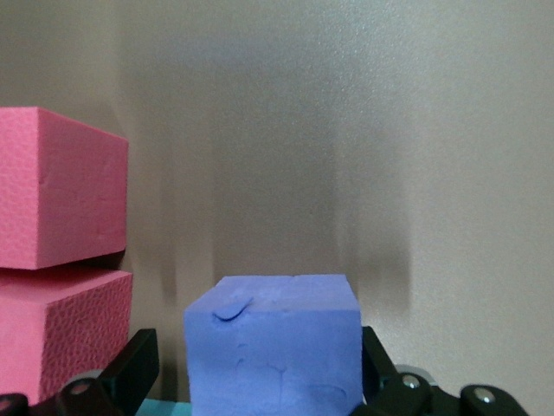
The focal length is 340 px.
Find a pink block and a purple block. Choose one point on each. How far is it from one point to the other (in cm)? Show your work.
Pink block: at (62, 166), depth ≈ 13.3 cm
Purple block: at (273, 341), depth ≈ 10.5 cm
Difference in the image plane ≈ 10.3 cm
Depth difference = 13.3 − 10.5 = 2.8 cm
Distance = √(difference in the image plane² + depth difference²) = √(10.3² + 2.8²) = 10.7 cm
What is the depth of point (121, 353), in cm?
12.4
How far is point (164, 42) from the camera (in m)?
0.179
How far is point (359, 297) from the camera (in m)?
0.168
